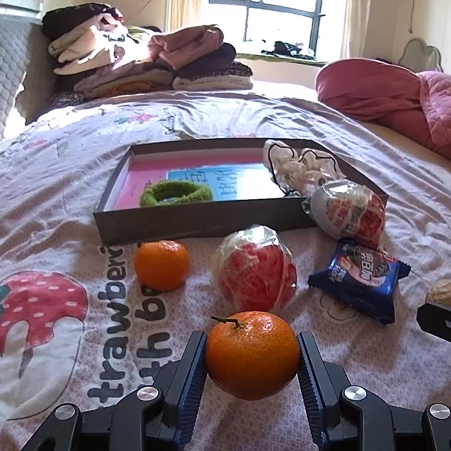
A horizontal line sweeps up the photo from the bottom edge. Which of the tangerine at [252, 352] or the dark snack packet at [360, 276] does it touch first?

The tangerine.

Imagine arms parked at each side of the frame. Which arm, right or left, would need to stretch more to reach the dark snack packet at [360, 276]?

Left.

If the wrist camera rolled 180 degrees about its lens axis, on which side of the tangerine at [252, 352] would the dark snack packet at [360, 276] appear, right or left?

Left.

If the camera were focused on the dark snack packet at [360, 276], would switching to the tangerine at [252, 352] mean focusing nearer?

Yes.

